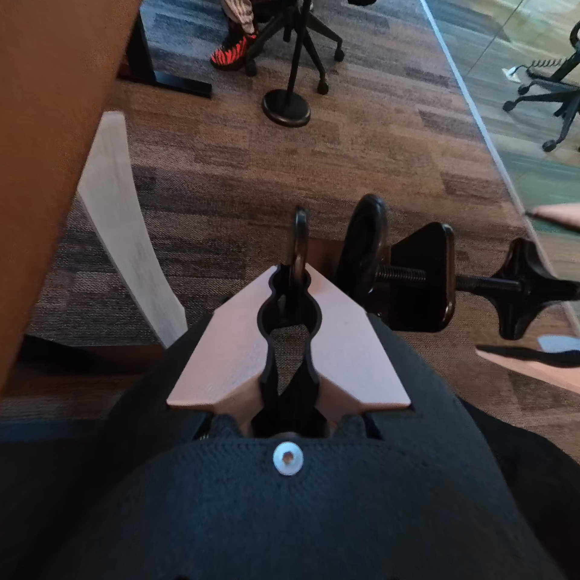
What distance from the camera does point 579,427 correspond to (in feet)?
2.98

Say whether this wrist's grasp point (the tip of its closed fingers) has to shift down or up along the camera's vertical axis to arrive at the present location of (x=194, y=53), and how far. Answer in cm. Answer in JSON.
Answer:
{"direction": "up", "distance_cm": 118.3}

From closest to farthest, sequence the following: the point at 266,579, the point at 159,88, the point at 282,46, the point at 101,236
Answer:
the point at 266,579
the point at 101,236
the point at 159,88
the point at 282,46

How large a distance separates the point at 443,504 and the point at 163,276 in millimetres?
607

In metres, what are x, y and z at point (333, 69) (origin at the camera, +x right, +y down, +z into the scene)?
(0.259, -1.314, 1.451)

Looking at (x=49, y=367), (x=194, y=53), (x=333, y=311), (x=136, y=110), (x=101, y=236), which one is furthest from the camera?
(x=194, y=53)

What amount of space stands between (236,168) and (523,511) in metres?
1.15

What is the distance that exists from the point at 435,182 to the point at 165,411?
1.56 metres

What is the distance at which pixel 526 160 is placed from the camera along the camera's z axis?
1.53 meters

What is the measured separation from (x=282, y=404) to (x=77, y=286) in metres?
0.76

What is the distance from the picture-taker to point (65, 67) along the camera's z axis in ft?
0.21

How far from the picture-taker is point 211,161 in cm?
100.5

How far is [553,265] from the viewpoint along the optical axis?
4.005 feet

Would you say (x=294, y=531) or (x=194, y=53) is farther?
(x=194, y=53)

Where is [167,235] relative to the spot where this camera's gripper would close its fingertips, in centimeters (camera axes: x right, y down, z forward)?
(-42.5, -17.3, 69.1)

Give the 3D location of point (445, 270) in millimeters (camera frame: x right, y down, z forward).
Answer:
(75, -9, 118)

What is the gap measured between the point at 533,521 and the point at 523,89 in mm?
2831

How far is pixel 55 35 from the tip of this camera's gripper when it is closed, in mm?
118

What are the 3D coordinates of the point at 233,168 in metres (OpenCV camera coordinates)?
(-0.235, -0.506, 1.015)

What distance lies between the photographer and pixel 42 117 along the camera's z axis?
0.189 feet

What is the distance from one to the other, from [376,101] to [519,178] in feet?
3.15

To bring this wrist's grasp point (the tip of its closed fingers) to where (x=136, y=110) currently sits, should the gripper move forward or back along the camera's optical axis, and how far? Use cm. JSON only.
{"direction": "forward", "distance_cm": 86.4}

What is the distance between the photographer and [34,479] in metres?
0.54

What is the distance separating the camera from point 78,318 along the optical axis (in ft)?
2.27

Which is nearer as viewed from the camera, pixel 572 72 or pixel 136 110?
pixel 136 110

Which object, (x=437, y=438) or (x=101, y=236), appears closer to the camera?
(x=437, y=438)

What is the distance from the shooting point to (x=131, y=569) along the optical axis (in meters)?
0.04
